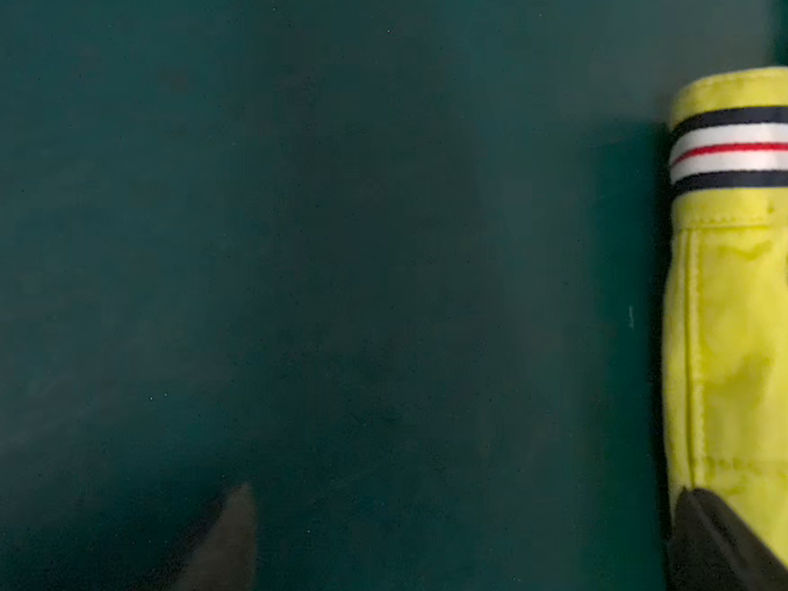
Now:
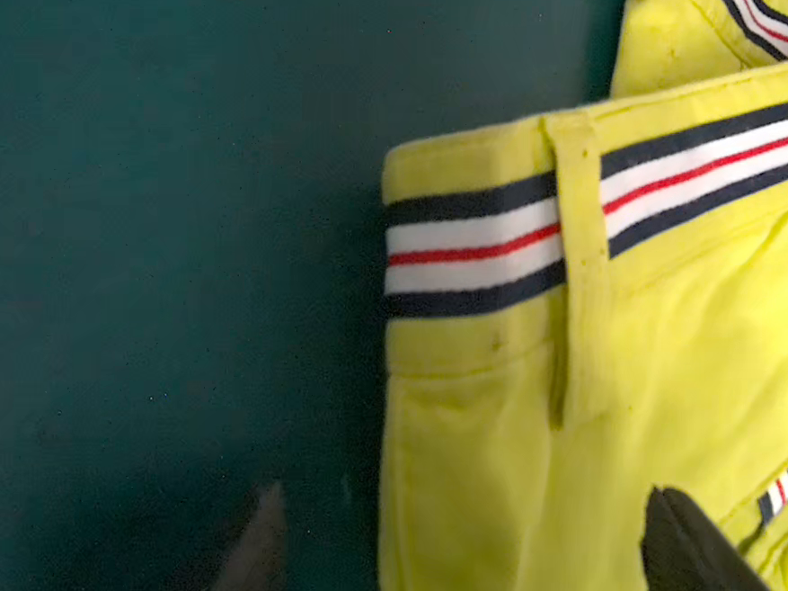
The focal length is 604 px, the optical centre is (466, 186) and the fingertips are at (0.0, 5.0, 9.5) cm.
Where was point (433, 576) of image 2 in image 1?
[716, 360]
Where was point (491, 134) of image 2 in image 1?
[774, 72]
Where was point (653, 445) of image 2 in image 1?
out of view
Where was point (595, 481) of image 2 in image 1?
out of view
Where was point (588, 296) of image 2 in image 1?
out of view
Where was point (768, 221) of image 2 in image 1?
out of view
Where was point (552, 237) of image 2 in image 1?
out of view
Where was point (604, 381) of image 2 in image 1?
out of view
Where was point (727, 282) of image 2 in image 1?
out of view
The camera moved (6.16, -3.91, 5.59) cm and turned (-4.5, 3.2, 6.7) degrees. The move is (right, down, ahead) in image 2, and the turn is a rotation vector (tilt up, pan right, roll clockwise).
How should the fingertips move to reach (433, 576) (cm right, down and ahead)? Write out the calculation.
Match in image 1: (716, 360)
Lens distortion: small
Without the rotation = (716, 360) rotated by (4.5, -3.2, -6.7) degrees = (689, 280)
Disparity in y = 280 - 576 = -296 px
Pixels from centre = 280 - 186 = 94 px
Depth = (focal length * move down - pixels from centre * move ahead) / disparity = (604 * (-3.91) - 94 * 5.59) / (-296) = (-2361.64 - 525.46) / (-296) = -2887.1 / (-296) = 9.8 cm
Right of the camera: about -0.5 cm
Down from the camera: about 5.9 cm
Offset = (right, down, depth) - fingertips = (-0.5, 5.9, 9.8) - (0.0, 5.0, 9.5) = (-0.5, 0.9, 0.3) cm
Between the fingers? yes
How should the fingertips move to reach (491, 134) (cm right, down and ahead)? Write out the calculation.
Match in image 1: (774, 72)
Lens distortion: small
Without the rotation = (774, 72) rotated by (4.5, -3.2, -6.7) degrees = (720, -8)
Disparity in x = 720 - 491 = 229 px
Pixels from centre = 720 - 466 = 254 px
Depth = (focal length * move right - pixels from centre * move ahead) / disparity = (604 * 6.16 - 254 * 5.59) / 229 = (3720.64 - 1419.86) / 229 = 2300.78 / 229 = 10.0 cm
Right of the camera = (x - centre x) * depth / focal length = (491 - 466) * 10.0 / 604 = 0.4 cm
Down from the camera = (y - centre y) * depth / focal length = (134 - 186) * 10.0 / 604 = -0.9 cm
Offset = (right, down, depth) - fingertips = (0.4, -0.9, 10.0) - (0.0, 5.0, 9.5) = (0.4, -5.9, 0.5) cm
Between the fingers? no
